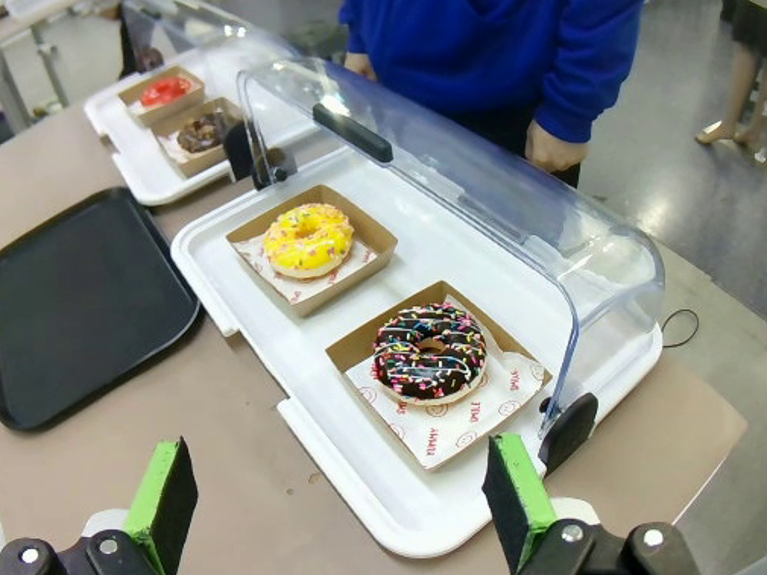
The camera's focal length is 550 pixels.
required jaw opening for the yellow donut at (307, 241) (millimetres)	90
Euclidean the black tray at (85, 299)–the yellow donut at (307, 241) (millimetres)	279
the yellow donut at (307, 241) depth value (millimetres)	552
